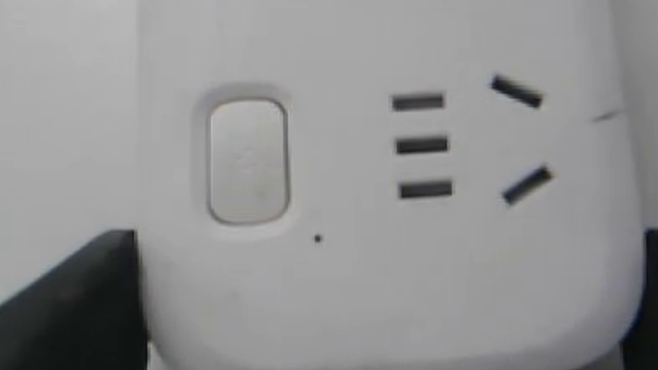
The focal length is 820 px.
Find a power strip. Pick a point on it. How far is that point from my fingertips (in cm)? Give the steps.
Where the fingertips would meet: at (396, 324), depth ≈ 12.0 cm
Power strip: at (390, 201), depth ≈ 11.1 cm
Forward = object depth - fingertip depth = 11.1 - 12.0 = -0.9 cm
Right of the fingertips ≈ -0.1 cm
Down from the fingertips ≈ -1.9 cm
Distance = sqrt(forward^2 + right^2 + down^2) = sqrt((-0.9)^2 + (-0.1)^2 + (-1.9)^2) = 2.1 cm
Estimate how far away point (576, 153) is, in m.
0.11
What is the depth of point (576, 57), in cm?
11.7
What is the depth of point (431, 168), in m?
0.11
